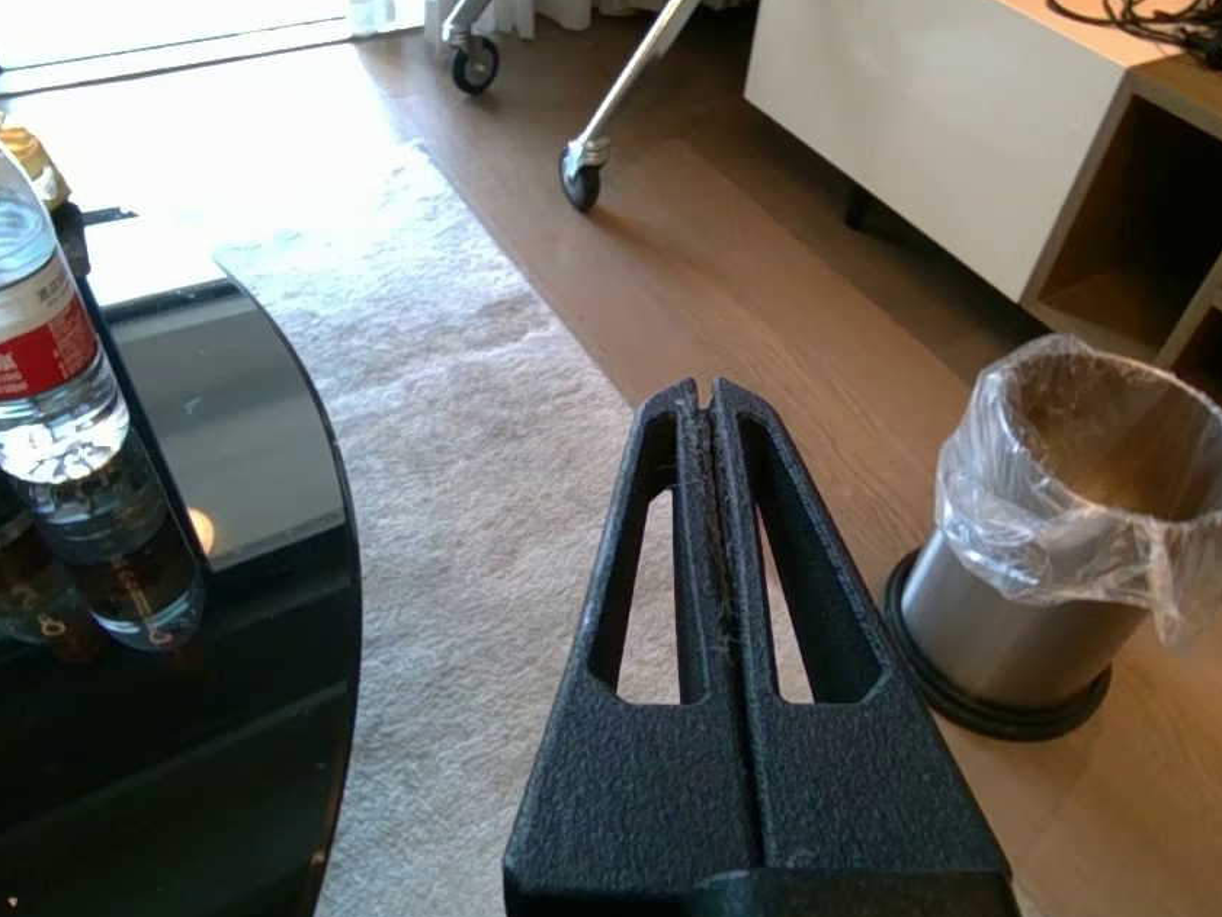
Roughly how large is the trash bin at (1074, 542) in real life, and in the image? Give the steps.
Real span ~ 36.7 cm
Edges: (975, 730), (1165, 372)
Span in the image = sqrt((1165 - 975)**2 + (730 - 372)**2) = 405 px
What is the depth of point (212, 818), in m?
0.365
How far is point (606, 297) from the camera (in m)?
1.337
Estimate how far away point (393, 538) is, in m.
1.020
